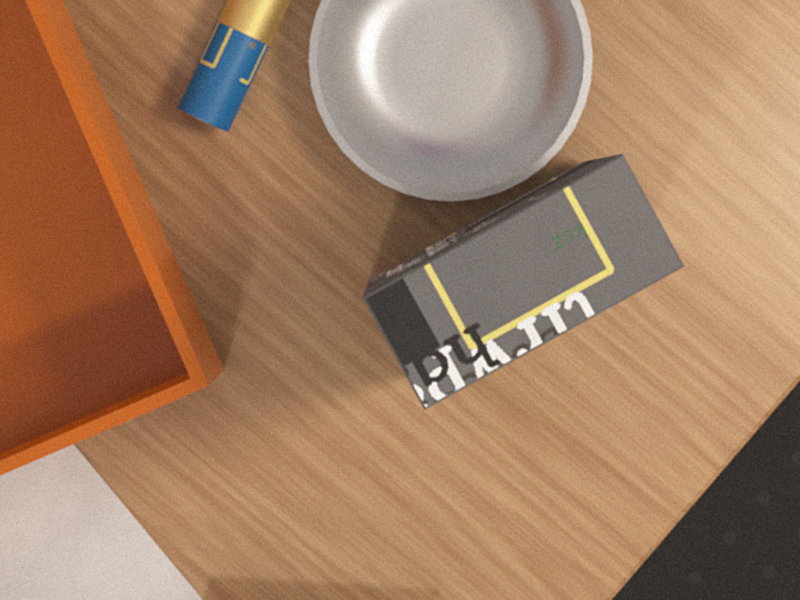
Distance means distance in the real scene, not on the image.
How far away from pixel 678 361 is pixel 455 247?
19.0 cm

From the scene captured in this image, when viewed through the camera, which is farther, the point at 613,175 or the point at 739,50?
the point at 739,50

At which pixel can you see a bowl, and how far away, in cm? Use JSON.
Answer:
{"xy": [450, 88], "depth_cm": 90.5}

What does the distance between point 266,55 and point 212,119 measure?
3.7 cm

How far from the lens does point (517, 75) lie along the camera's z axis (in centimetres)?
90.4

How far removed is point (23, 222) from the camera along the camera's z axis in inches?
35.69

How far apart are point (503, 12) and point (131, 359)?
190 millimetres

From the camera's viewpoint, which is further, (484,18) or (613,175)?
(484,18)

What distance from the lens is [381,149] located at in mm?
898

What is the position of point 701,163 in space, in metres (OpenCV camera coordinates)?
(0.113, -0.051, 0.910)

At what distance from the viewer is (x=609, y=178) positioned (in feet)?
2.455

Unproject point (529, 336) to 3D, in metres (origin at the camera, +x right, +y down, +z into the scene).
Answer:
(0.040, 0.011, 0.750)

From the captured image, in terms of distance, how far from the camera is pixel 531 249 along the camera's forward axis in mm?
749

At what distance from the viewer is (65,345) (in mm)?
908

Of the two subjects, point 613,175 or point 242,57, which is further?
point 242,57

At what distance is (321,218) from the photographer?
0.911m

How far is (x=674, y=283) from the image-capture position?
912 mm

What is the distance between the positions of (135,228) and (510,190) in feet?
0.504
